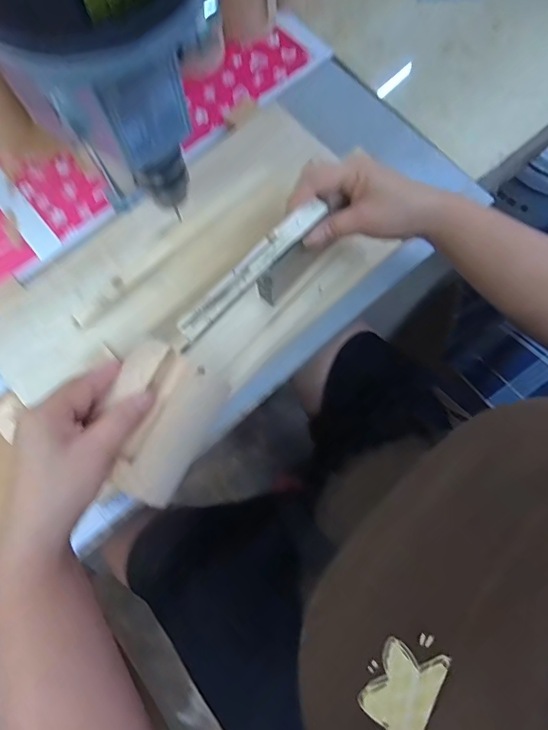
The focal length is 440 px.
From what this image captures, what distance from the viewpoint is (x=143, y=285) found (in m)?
0.417

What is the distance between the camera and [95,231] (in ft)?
1.462

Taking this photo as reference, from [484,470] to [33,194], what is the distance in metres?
0.520

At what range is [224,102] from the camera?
1.674 feet

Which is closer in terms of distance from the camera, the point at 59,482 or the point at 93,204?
the point at 59,482

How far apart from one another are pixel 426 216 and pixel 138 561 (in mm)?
514

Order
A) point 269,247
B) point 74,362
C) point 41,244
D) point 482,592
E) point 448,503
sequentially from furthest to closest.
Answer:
point 41,244, point 74,362, point 269,247, point 448,503, point 482,592

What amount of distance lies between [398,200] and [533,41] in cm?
36.5

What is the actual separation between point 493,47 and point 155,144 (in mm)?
487

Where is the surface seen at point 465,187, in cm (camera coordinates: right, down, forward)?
(20.9, -19.5, 47.9)

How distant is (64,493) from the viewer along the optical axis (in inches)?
9.49

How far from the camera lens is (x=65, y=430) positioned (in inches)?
10.35

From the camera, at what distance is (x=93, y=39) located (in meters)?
0.152

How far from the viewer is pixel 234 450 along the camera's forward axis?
3.480 feet

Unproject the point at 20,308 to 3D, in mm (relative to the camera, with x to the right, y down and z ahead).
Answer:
(-243, -55, 419)

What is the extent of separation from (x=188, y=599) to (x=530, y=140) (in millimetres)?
665

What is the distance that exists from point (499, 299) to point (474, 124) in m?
0.260

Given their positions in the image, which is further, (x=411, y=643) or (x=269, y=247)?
(x=269, y=247)

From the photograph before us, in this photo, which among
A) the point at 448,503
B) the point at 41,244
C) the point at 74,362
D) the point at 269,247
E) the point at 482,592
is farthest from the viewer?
the point at 41,244

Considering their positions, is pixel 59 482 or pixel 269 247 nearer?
pixel 59 482

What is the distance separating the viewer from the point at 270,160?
0.449 m

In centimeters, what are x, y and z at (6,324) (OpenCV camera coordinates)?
(-25.4, -3.9, 41.5)

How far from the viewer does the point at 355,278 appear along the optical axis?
1.431 feet
